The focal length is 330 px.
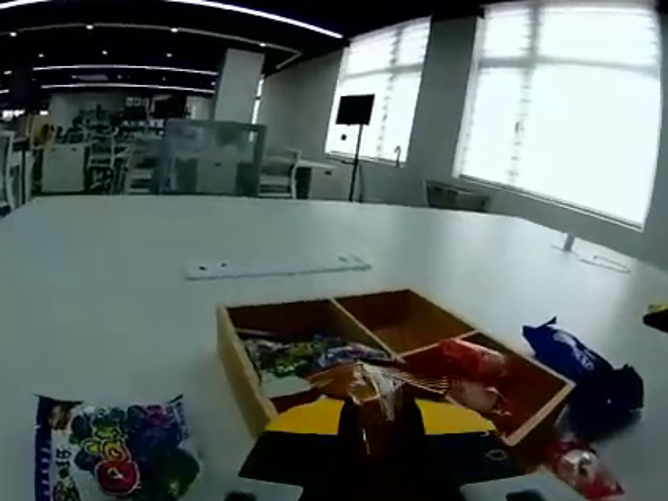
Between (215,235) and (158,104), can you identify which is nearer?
(215,235)

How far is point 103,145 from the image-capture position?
156.69 inches

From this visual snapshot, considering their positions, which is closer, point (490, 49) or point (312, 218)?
point (312, 218)

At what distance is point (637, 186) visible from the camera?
1.457 metres

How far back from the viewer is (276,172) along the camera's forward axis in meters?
3.154

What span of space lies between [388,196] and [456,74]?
191.8 cm

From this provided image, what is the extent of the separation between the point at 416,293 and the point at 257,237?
36.3cm

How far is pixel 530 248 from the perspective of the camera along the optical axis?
36.34 inches

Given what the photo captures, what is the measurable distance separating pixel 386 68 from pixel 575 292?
146.98 inches

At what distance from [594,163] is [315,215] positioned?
2.119 metres

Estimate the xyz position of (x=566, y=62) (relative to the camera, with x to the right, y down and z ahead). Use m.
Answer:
(1.745, -1.480, 1.772)

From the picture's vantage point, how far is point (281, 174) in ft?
10.438

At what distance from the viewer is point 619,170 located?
1.563 meters

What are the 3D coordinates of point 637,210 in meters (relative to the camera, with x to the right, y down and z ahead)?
(1.973, -0.265, 1.474)

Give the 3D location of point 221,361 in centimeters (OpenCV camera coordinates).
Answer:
(-9.5, 9.1, 25.3)

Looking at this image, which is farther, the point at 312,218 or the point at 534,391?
the point at 312,218

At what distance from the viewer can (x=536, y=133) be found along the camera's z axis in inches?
83.22

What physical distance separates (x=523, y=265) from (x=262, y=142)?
3.399 ft

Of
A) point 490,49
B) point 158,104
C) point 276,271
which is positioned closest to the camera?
point 276,271

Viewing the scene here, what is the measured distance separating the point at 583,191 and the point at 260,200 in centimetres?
218.0

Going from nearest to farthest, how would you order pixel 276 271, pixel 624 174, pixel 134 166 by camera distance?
pixel 276 271
pixel 624 174
pixel 134 166

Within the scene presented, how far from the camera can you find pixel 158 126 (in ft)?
16.122

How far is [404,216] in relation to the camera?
41.41 inches
